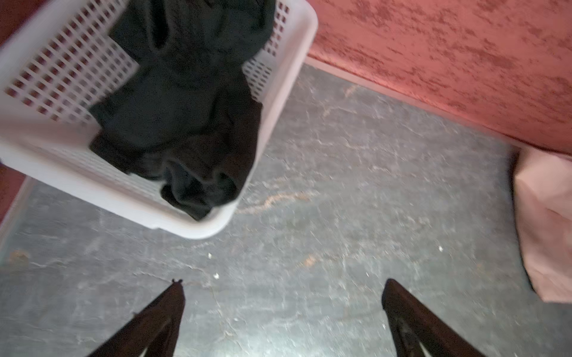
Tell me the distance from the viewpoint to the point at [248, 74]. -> Somewhere near 0.361 m.
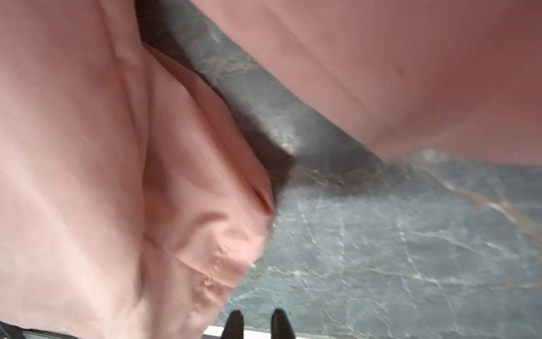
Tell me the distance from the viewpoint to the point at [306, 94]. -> Somewhere near 0.108 m.
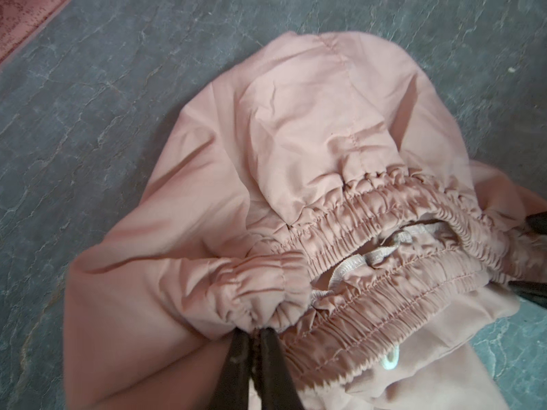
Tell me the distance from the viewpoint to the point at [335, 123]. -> Somewhere near 0.163 m.
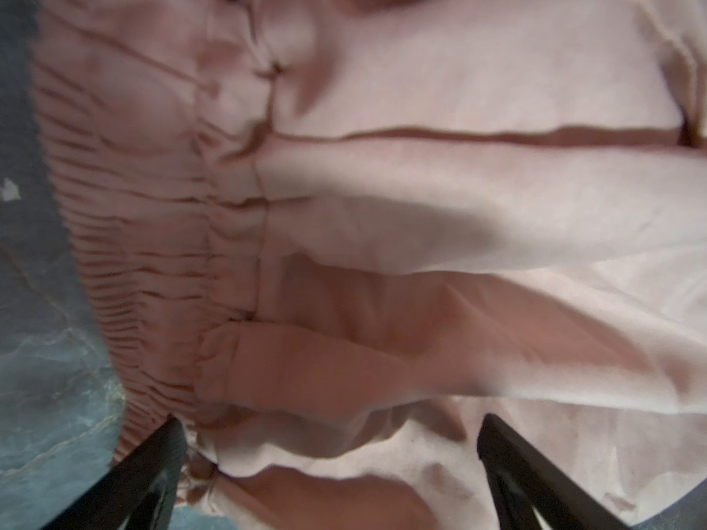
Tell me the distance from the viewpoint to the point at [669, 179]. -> Somewhere near 0.086 m.
